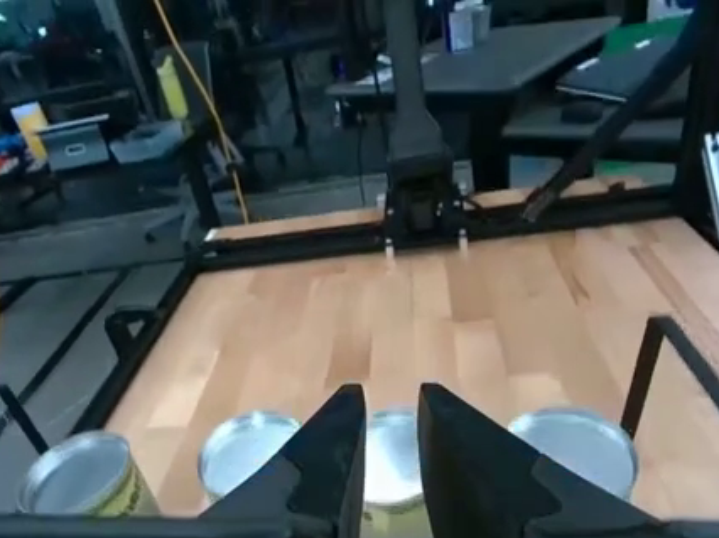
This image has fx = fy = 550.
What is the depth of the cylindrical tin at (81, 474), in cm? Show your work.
Real size ≈ 7.1 cm
Endpoints: (26, 474), (140, 474)
Size in the image = 140 - 26 = 114 px
Depth = focal length · real size / size in the image = 550 · 7.1 / 114 = 34.3 cm
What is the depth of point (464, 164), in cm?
111.5
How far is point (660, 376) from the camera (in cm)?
50.7
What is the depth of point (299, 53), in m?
3.510
